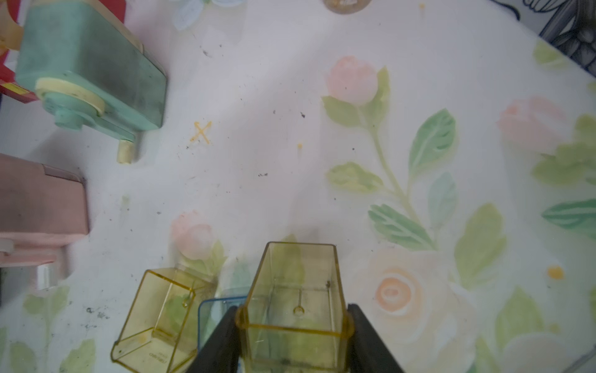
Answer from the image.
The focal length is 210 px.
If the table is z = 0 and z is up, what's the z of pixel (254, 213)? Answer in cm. ~0.0cm
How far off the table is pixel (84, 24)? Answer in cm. ~7.4cm
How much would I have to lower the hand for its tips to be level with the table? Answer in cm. ~6.7cm
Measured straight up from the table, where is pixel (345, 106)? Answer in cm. ~0.0cm
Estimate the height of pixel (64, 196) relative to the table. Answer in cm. ~2.0cm
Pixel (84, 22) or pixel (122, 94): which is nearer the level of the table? pixel (122, 94)
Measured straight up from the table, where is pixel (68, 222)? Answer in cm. ~1.8cm
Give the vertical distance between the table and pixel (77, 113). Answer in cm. ~6.0cm
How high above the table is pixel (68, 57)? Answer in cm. ~7.7cm
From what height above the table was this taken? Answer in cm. ~16.8cm
